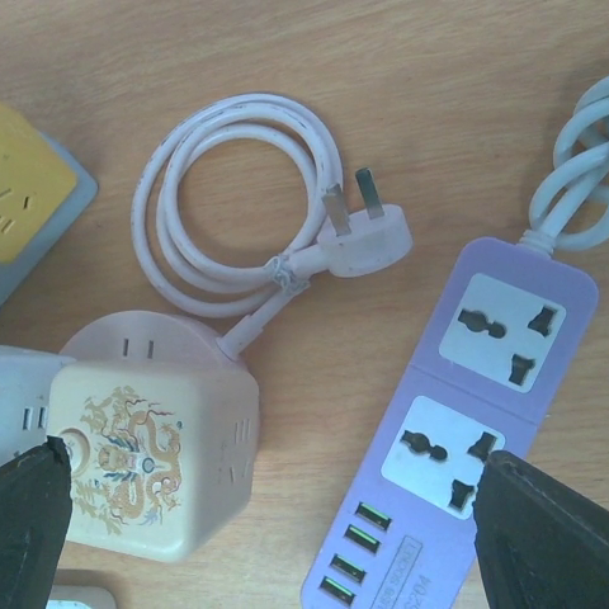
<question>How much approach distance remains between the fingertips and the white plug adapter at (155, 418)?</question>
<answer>48 mm</answer>
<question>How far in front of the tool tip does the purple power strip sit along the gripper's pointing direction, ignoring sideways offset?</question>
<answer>79 mm</answer>
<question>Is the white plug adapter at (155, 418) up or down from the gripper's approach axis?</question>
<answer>down</answer>
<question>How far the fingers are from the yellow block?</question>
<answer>181 mm</answer>
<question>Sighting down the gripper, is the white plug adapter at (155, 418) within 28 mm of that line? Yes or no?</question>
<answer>no</answer>
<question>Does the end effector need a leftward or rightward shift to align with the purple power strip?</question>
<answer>right</answer>
